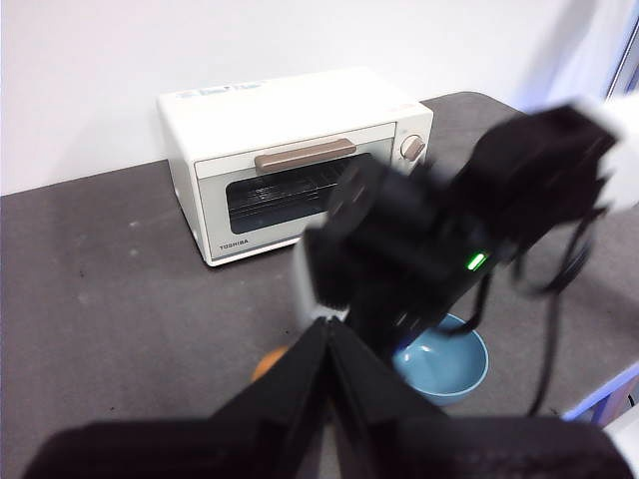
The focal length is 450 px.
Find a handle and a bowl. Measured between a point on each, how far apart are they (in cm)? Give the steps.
Handle: pixel (270, 164), depth ≈ 55.9 cm
Bowl: pixel (444, 366), depth ≈ 54.2 cm
Offset across the image ≈ 32.3 cm
Depth offset = 55.9 - 54.2 = 1.7 cm
Total distance = sqrt(offset across the image^2 + depth offset^2) = sqrt(32.3^2 + 1.7^2) = 32.3 cm
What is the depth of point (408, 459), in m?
0.052
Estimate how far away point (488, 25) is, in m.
1.175
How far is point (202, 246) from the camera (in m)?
0.641
